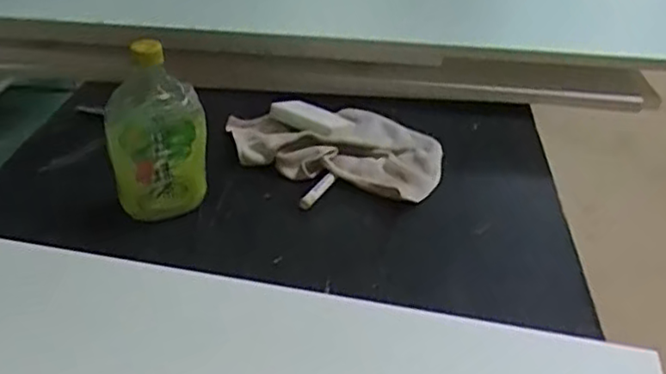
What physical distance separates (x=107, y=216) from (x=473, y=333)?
43.4cm

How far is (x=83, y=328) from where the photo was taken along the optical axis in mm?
769

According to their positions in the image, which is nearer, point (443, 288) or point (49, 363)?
point (443, 288)

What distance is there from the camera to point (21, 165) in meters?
0.828

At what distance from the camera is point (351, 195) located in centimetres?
79.3

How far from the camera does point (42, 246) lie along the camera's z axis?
2.186ft

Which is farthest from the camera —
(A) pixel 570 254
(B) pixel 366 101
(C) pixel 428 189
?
(B) pixel 366 101

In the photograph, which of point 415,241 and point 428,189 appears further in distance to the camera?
point 428,189

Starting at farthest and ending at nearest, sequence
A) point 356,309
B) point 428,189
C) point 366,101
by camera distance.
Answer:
point 366,101 → point 428,189 → point 356,309

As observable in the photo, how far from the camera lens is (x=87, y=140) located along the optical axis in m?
0.798

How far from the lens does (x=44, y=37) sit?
99.3 cm

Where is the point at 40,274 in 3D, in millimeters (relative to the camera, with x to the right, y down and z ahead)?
(-318, 95, 717)

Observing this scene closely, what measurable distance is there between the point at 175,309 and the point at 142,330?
8.1 cm

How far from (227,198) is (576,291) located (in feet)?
1.294

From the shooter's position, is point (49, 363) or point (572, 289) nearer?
point (572, 289)

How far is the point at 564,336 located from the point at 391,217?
0.233m

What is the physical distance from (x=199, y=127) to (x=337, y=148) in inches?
8.07

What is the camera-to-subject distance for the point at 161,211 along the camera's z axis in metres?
0.730

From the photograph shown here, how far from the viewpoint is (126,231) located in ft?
2.380

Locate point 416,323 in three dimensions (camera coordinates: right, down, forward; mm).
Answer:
(76, 126, 616)

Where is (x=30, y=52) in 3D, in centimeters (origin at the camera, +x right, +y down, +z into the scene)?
(-47.0, -21.0, 103.0)

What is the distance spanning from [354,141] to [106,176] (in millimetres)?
309

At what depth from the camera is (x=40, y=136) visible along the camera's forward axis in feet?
2.861
